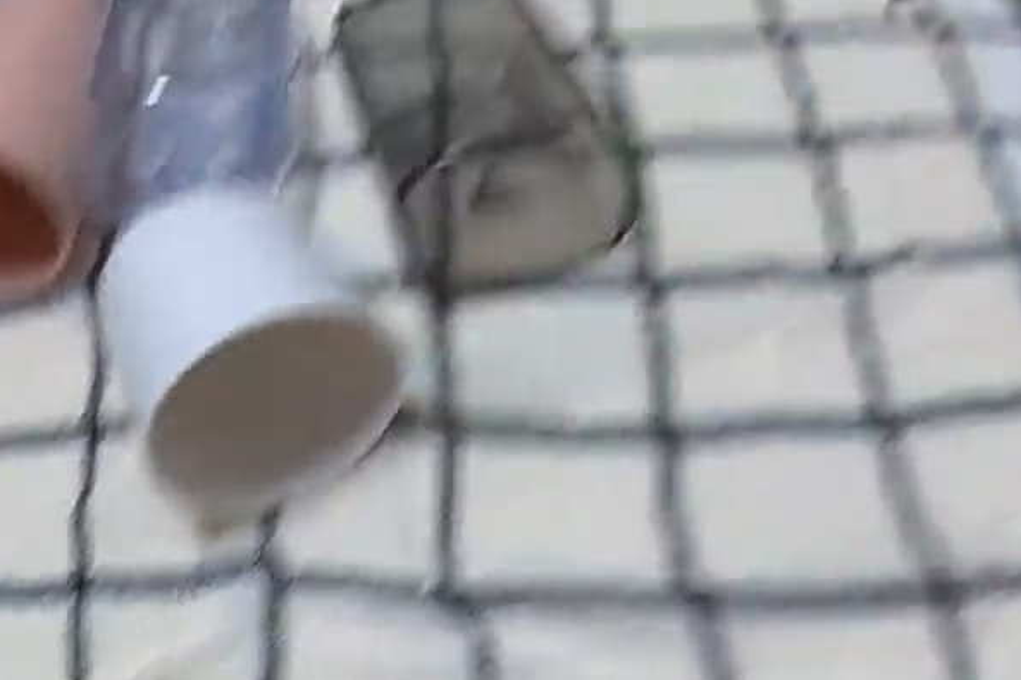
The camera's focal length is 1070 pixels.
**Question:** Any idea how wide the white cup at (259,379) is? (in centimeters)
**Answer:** 6 cm.

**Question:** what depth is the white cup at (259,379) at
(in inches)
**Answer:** 10 in.

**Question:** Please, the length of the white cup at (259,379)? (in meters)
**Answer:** 0.08 m.

